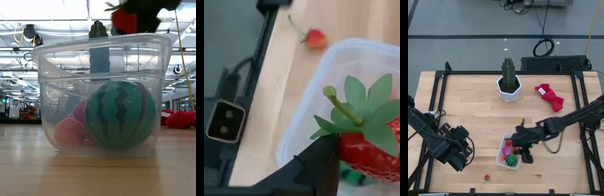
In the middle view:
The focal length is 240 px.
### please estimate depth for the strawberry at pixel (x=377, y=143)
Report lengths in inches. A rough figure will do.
3 in

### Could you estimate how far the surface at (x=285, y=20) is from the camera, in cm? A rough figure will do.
34 cm

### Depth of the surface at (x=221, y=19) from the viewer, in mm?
1745 mm

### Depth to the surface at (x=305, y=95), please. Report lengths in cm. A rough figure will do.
19 cm

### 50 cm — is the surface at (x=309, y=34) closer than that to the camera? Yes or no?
yes

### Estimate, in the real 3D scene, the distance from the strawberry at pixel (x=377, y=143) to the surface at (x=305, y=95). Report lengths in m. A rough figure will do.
0.11 m

